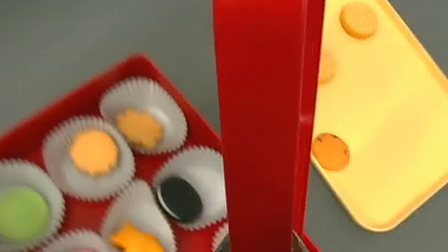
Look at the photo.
Suppose the cookies and the red lid swapped positions. From the camera's view, which side of the red lid would the cookies sit on, left or right?
Answer: right
If x were measured leftward from the right edge, which of the cookies and the image centre would have the higher x, the object or the centre?
Answer: the object
Should a planner that only sees the right half of the picture be able to grasp the open box located at x=21, y=127?
Answer: no
Were the open box located at x=21, y=127 exchanged with an item placed at the very middle of the picture, in which direction, right or left, would the open box located at x=21, y=127 be carried?
Answer: right
